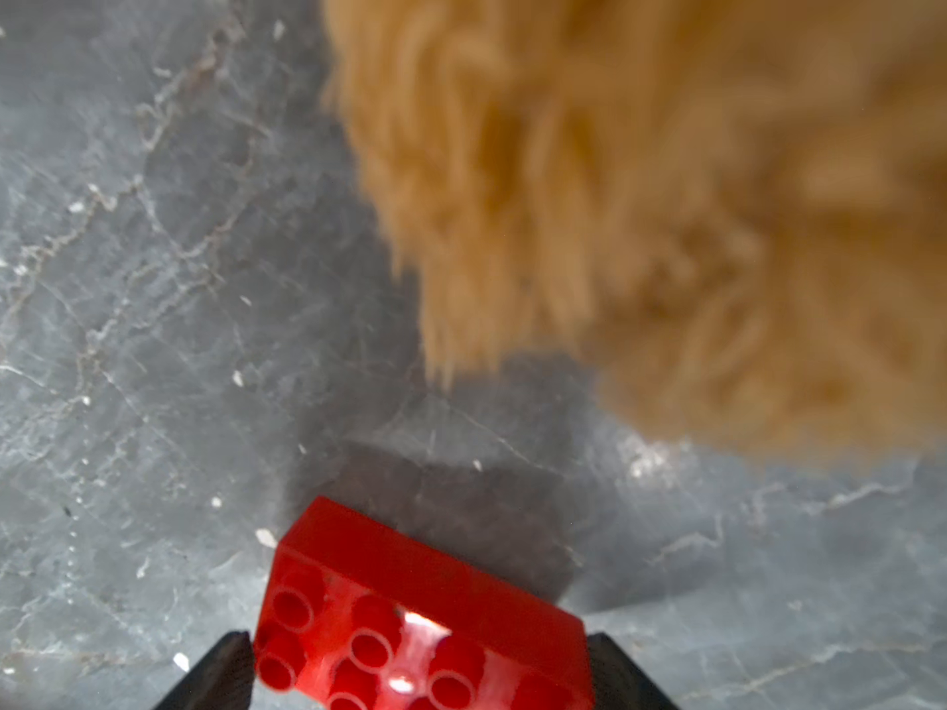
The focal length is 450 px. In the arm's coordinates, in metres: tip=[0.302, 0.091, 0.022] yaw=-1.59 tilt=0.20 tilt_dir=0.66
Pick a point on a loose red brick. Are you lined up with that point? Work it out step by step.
Loose red brick: at (428, 585)
Going straight down, the gripper lands at: (428, 653)
Offset right in the image: about 0.000 m
Offset up in the image: about 0.015 m
Image right, in the arm's axes = (cos(yaw), sin(yaw)) = (cos(-1.59), sin(-1.59)) = (-0.019, -1.000)
Image up, in the arm's axes = (-sin(yaw), cos(yaw)) = (1.000, -0.019)
Move = offset right * image right + offset up * image up = 0.000 * (-0.019, -1.000) + 0.015 * (1.000, -0.019) = (0.015, 0.000) m
New position = tip + move = (0.302, 0.091) + (0.015, 0.000) = (0.317, 0.091) m
Distance to move = sqrt(0.015^2 + 0.000^2) = 0.015 m
Lined up (within 0.02 m)? 0.015 < 0.02, so yes
